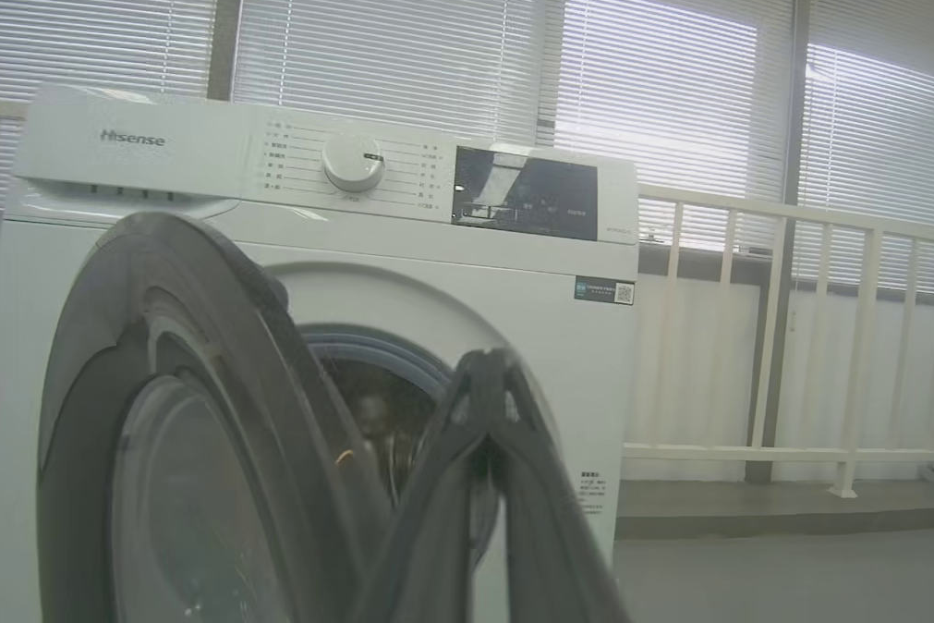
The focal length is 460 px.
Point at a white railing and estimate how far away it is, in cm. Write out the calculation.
Location: (847, 453)
Endpoints: (841, 495), (881, 219)
Size in pixels = sqrt((881 - 841)^2 + (495 - 219)^2) = 279 px
Physical size: about 95.3 cm
Distance from the camera = focal length * physical size / size in pixels = 460 * 95.3 / 279 = 157.1 cm
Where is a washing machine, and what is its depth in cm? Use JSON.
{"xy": [420, 245], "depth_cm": 44.3}
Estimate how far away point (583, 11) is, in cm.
146.5
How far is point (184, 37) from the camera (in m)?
1.26
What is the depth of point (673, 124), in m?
1.52
